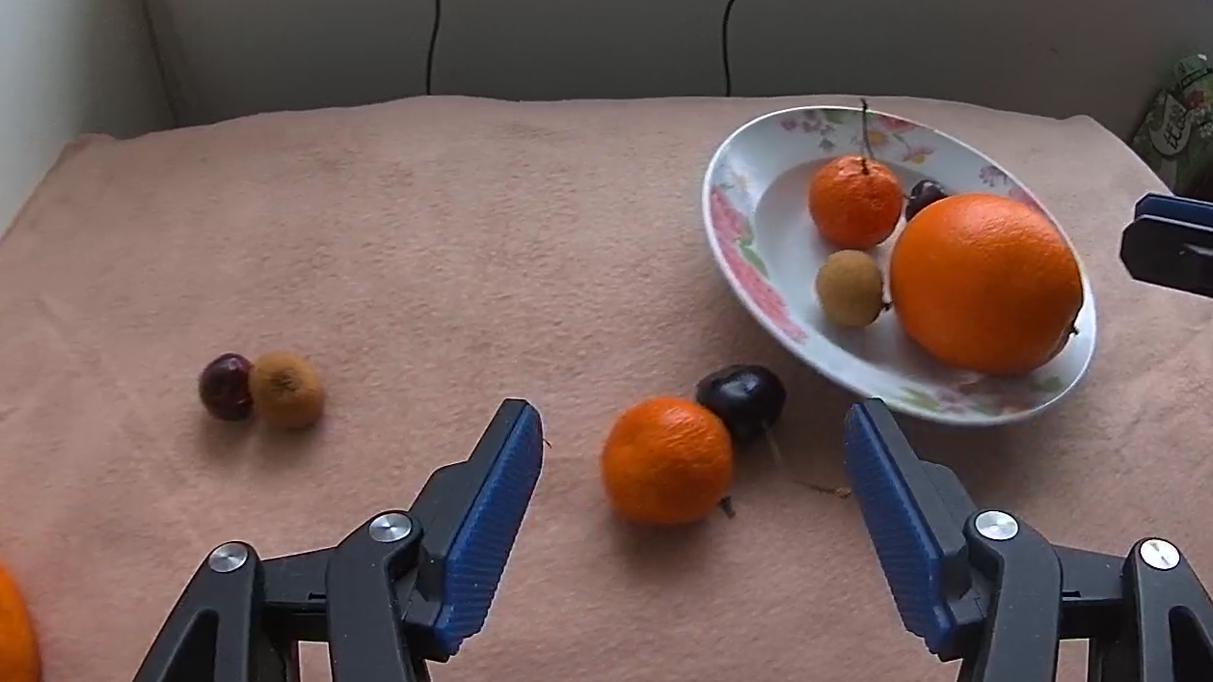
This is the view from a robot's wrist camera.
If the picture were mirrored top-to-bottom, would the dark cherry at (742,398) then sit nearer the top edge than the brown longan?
Yes
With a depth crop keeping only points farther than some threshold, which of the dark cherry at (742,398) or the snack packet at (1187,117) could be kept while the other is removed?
The snack packet
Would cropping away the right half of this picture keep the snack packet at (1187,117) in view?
No
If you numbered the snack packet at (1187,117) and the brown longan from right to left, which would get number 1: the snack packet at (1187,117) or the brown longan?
The snack packet
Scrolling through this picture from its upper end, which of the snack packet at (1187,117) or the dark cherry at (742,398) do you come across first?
The snack packet
